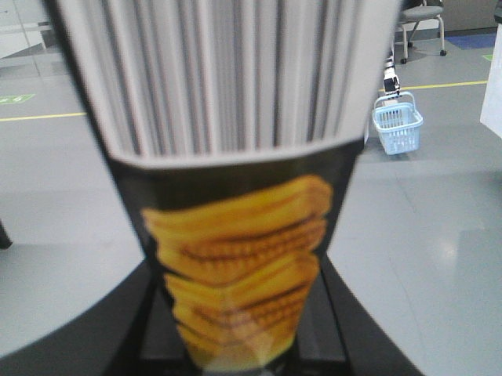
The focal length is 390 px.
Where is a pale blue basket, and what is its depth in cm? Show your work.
Pixel: (400, 135)
Opposite edges: (377, 130), (420, 116)
Apparent span = sqrt((420 - 377)^2 + (130 - 116)^2) = 45 px
Actual span: about 24.0 cm
Distance = focal length * actual span / apparent span = 390 * 24.0 / 45 = 208.0 cm
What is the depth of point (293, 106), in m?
0.058
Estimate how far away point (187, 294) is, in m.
0.074
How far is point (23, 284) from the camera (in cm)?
154.7
